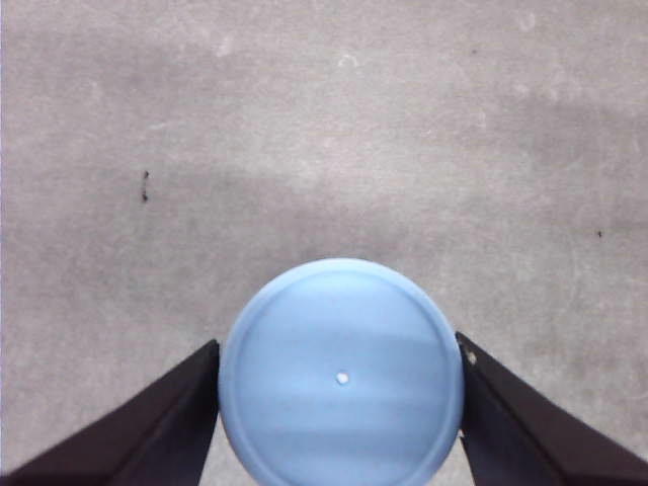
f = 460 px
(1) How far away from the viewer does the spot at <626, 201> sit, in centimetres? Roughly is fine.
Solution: approximately 25 centimetres
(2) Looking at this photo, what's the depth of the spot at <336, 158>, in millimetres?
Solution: approximately 238 millimetres
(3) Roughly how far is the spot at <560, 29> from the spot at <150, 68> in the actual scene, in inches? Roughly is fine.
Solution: approximately 9 inches
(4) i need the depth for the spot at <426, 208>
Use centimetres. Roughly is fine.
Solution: approximately 24 centimetres
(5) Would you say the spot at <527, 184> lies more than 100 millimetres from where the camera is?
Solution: yes
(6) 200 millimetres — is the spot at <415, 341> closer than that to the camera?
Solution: yes
